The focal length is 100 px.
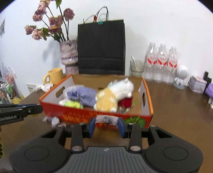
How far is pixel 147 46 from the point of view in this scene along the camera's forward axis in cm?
47.8

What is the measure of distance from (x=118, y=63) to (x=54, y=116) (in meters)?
0.365

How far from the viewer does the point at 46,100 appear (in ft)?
0.969

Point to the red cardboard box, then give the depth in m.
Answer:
(145, 87), 0.321 m

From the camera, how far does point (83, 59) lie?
50.6cm

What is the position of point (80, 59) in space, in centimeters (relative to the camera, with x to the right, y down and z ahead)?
(-14.8, -20.2, 50.7)

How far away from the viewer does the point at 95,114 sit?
0.228 m

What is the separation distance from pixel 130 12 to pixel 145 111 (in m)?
0.524

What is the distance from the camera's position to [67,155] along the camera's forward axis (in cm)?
4.7

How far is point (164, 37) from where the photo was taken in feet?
1.353

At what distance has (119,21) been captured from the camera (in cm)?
35.5

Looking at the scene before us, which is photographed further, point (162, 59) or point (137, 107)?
point (162, 59)

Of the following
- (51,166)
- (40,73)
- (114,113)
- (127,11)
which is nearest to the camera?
(51,166)

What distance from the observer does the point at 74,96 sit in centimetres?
29.2

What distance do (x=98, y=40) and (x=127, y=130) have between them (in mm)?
466

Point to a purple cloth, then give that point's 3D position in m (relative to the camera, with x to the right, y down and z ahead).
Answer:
(85, 95), at (-0.071, -0.001, 0.319)

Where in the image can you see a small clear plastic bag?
(106,120)

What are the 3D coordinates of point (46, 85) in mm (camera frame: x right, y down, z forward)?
(-341, -60, 484)

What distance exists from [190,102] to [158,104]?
0.637 ft
